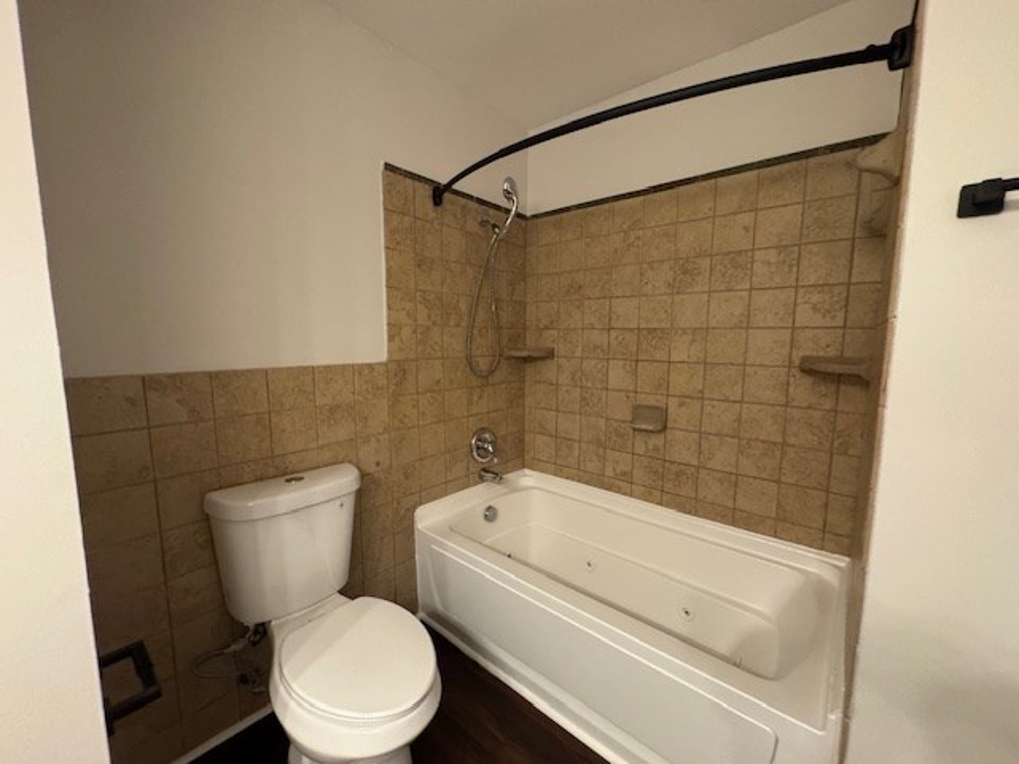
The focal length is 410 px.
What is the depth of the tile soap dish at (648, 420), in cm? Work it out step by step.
Edge pixels: (630, 418), (666, 418)
Physical size ≈ 15.5 cm
Size in pixels = 666 - 630 = 36 px
Depth = focal length × physical size / size in pixels = 410 × 15.5 / 36 = 176.5 cm
